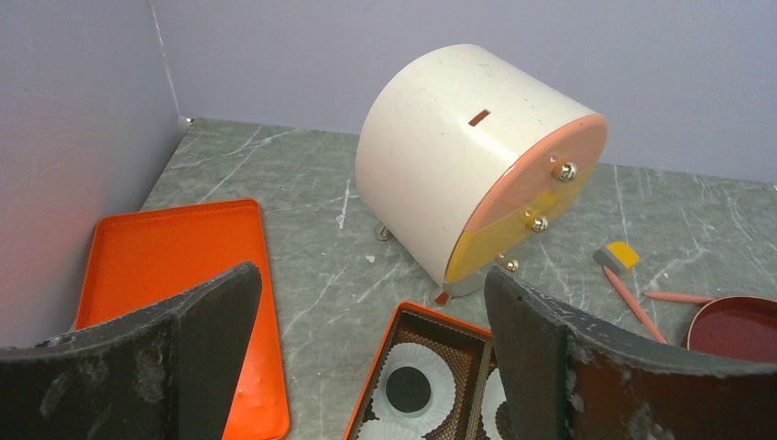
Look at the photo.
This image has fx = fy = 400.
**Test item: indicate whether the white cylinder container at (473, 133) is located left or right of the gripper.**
Right

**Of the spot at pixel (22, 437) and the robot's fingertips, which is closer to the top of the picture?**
The robot's fingertips

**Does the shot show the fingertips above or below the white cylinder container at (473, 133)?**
Below

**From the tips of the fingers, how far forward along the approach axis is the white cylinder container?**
Roughly 0.204m

